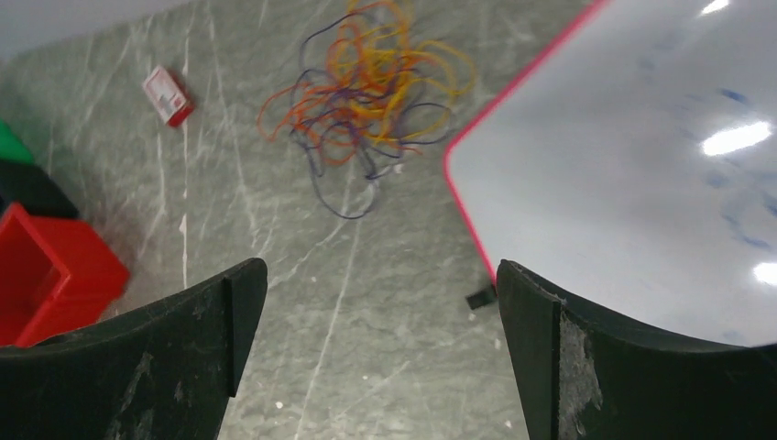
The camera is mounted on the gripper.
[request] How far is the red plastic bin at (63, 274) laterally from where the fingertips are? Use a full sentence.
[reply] The lateral offset of the red plastic bin from the gripper fingertips is 0.329m left.
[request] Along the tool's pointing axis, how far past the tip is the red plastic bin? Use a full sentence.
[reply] To be level with the red plastic bin, the gripper must still advance 0.129m.
